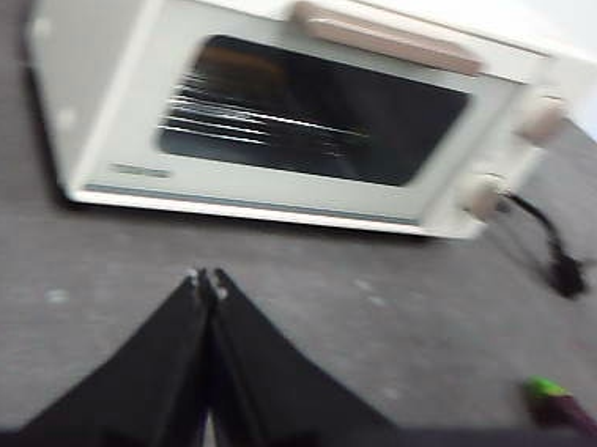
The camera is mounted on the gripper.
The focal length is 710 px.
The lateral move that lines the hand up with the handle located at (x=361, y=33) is 85 millimetres to the right.
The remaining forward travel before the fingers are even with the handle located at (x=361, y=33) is 291 millimetres.
